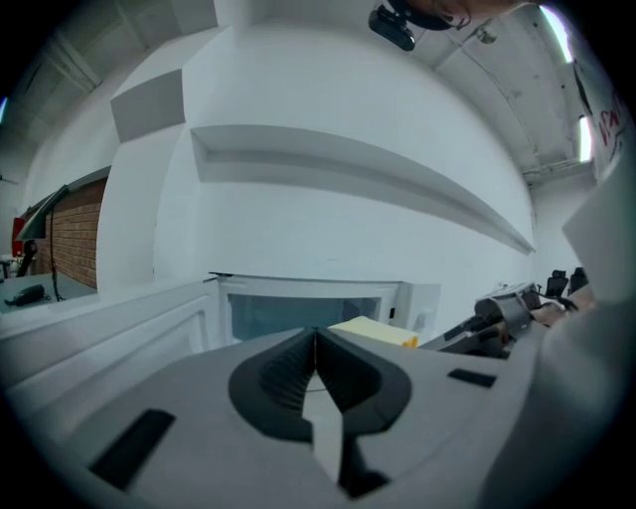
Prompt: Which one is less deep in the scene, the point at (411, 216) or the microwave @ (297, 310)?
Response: The microwave @ (297, 310).

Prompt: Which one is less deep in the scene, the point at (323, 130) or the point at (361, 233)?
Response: The point at (323, 130).

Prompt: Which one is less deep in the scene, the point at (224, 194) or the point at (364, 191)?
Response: The point at (224, 194).

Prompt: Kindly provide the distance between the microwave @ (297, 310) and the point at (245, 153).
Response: 67 cm.

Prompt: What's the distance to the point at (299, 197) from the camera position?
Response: 58 cm.

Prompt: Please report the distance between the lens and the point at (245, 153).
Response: 53 cm.

